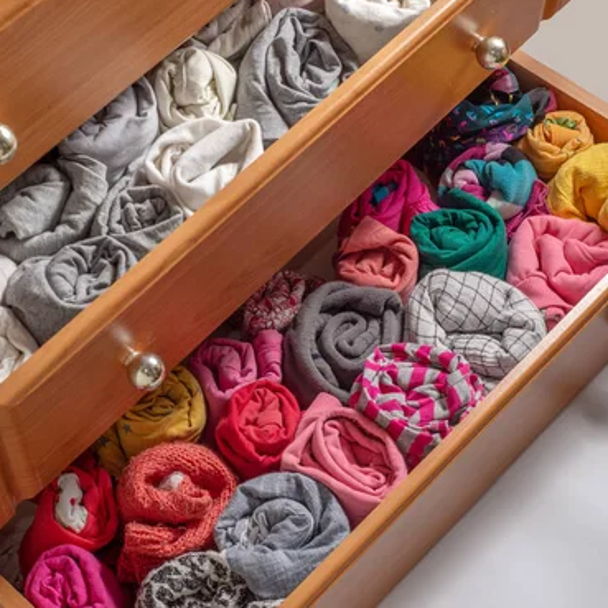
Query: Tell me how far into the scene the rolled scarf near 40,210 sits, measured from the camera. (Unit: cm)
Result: 178.0 cm
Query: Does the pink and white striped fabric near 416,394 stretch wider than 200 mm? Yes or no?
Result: no
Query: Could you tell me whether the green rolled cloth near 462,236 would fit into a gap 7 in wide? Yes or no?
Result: yes
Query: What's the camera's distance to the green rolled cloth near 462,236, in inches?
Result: 77.2 in
